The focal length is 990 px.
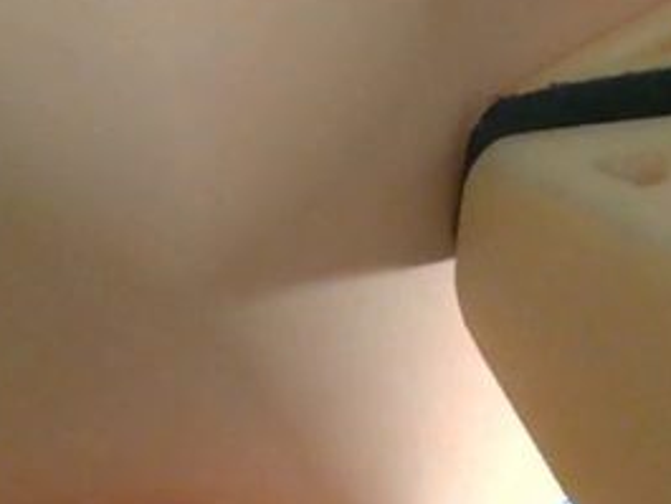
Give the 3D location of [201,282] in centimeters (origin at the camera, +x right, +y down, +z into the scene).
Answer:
(-0.9, 0.2, 6.6)

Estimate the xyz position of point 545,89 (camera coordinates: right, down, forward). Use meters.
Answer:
(0.015, -0.012, 0.072)

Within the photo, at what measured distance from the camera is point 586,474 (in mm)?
65

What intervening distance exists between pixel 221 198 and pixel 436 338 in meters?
0.026

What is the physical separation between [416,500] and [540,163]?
0.126ft

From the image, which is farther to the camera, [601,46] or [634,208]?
[601,46]

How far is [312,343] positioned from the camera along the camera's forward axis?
0.074 m

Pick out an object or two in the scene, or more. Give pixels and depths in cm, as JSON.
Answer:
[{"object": "paper", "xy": [62, 117], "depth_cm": 5.7}]

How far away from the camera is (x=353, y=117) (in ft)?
0.226

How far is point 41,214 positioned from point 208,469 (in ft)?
0.080

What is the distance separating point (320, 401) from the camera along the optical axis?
0.077m

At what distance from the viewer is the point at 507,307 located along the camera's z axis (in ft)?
0.229

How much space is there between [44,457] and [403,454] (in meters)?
0.033

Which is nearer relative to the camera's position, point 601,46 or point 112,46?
point 112,46

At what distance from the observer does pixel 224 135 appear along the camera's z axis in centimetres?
6.3

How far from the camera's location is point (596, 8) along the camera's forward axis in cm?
7.9

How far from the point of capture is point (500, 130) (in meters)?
0.073
